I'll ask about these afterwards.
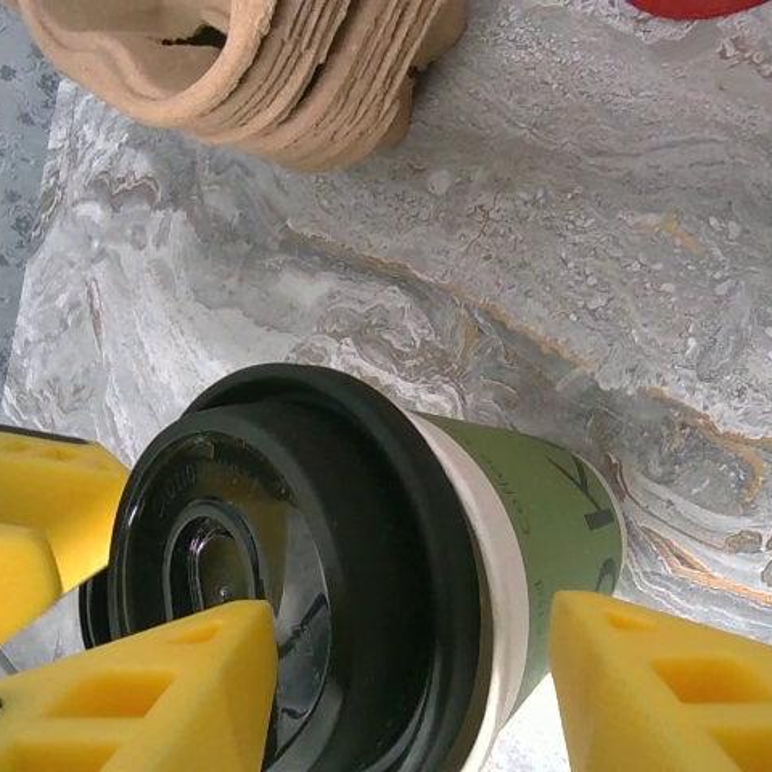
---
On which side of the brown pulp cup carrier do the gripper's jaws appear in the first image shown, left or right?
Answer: right
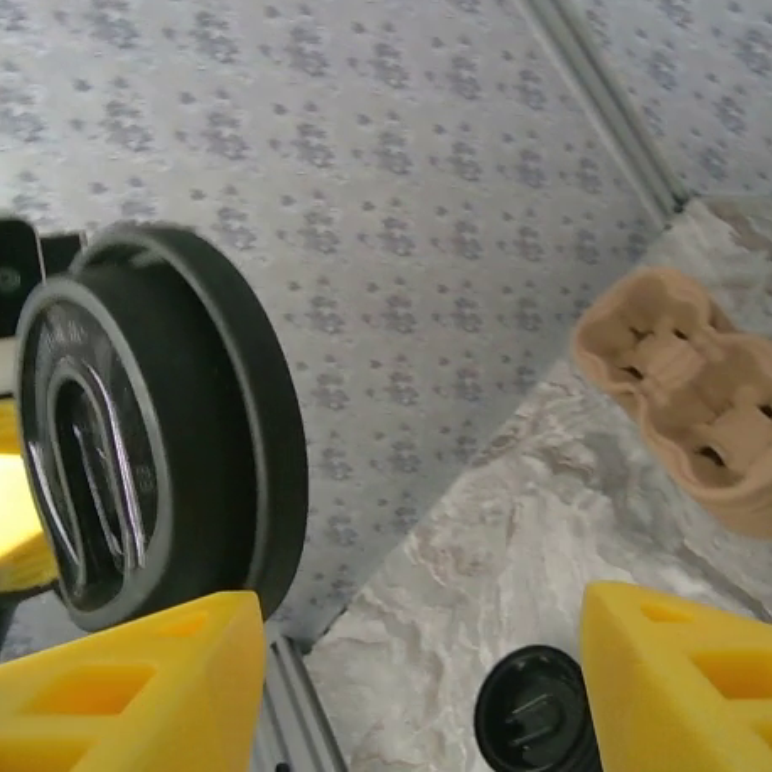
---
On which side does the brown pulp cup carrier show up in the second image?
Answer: right
